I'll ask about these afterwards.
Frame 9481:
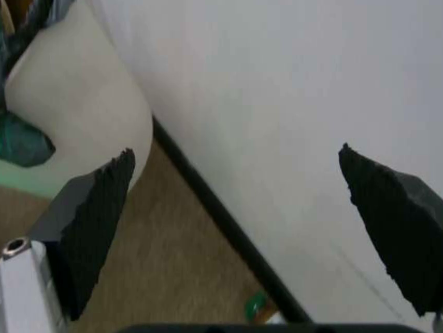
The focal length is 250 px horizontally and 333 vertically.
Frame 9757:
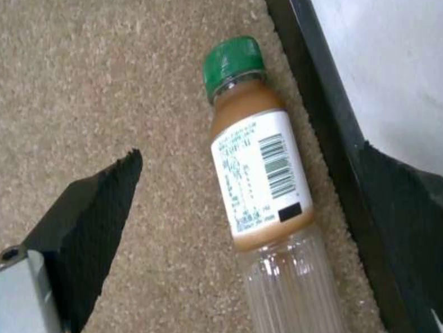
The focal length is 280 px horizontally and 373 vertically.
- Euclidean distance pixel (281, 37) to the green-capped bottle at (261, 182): 9.5 cm
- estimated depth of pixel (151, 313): 21.1 cm
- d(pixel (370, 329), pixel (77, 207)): 19.6 cm
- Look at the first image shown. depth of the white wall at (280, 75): 27.2 cm
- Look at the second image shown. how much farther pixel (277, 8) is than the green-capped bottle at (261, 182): 3.6 cm
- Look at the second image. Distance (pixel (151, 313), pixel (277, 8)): 19.1 cm
